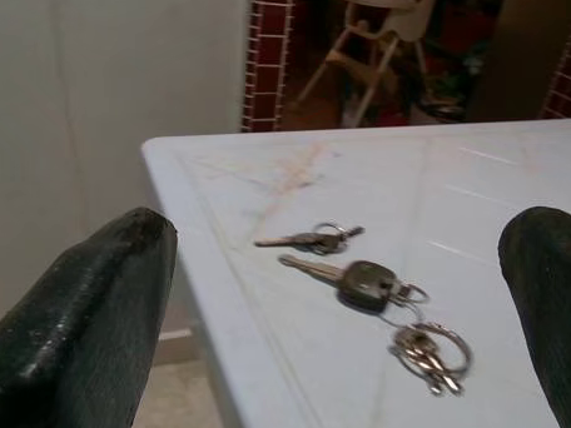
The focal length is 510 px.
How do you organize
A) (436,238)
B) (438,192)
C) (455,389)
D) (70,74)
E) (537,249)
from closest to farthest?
(537,249) < (455,389) < (436,238) < (438,192) < (70,74)

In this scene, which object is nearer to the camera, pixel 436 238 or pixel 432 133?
pixel 436 238

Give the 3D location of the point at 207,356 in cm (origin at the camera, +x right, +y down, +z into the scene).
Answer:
(-4.1, 7.5, 27.0)

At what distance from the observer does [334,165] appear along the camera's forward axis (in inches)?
18.52

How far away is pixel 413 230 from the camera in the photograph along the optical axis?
38.4cm

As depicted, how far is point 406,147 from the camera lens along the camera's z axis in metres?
0.535

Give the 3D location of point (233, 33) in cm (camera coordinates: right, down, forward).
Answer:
(-8.7, -30.2, 84.7)

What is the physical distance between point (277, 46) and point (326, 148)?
40.9 cm

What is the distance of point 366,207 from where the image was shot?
1.345 ft

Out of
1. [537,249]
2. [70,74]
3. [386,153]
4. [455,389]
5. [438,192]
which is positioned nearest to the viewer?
[537,249]

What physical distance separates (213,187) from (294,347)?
0.596 ft

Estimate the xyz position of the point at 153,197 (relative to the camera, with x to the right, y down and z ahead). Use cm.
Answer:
(-10.4, -1.3, 40.3)

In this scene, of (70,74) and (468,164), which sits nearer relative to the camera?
(468,164)

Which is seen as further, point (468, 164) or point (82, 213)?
point (82, 213)

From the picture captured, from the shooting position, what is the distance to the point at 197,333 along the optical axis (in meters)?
0.286

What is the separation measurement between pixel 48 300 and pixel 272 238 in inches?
11.42

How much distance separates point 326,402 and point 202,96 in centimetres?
72.2

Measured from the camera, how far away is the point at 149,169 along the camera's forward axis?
0.428 m

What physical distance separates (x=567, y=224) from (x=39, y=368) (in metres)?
0.084

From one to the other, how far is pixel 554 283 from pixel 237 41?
84.0 cm

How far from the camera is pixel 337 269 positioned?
325 millimetres

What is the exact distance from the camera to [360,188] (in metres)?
0.438

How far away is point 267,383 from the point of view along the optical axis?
24.6 centimetres
